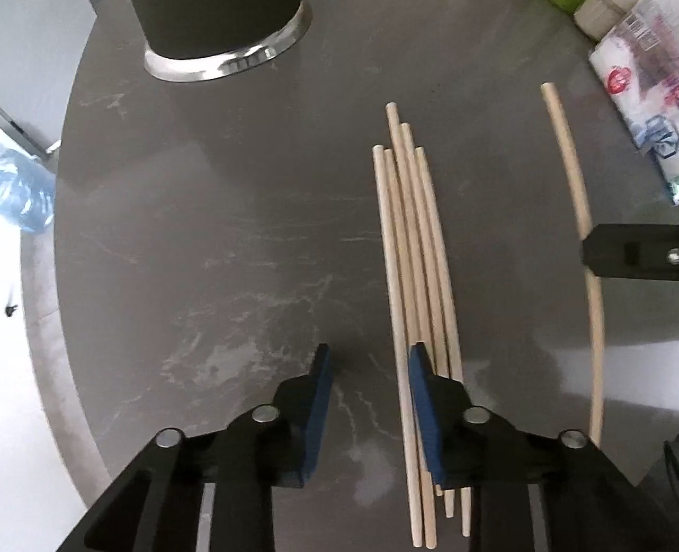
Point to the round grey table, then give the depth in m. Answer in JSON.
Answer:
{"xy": [214, 246], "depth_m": 0.139}

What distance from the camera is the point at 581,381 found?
13.6 cm

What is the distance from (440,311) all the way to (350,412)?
0.058 meters

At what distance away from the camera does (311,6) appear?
0.574 ft

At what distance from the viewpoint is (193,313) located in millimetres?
133

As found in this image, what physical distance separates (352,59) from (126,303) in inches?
7.10

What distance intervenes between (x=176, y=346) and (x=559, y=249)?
0.652ft

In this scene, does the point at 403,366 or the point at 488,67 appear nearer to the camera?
the point at 403,366

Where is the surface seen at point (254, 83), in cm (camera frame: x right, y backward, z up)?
(-5.0, -15.7, 10.7)

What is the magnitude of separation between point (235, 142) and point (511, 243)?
0.485 feet

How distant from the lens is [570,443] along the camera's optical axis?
0.058m

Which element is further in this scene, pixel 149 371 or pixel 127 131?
pixel 127 131

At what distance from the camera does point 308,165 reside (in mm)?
149

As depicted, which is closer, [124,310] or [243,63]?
[124,310]

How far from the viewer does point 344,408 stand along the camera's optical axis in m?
0.130

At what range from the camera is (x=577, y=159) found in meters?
0.164

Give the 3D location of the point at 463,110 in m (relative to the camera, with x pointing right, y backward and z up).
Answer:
(0.069, -0.162, 0.096)

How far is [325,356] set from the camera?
0.115 metres
